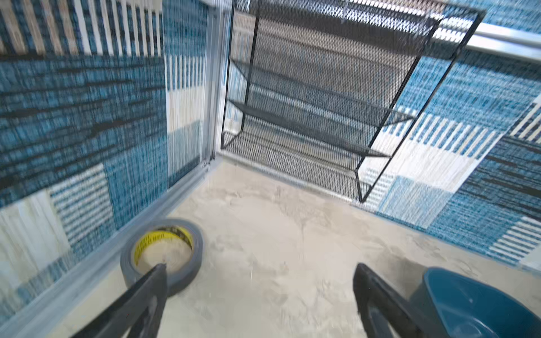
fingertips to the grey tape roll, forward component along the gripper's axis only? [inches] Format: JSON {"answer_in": 6.5}
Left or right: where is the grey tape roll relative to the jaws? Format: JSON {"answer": "left"}
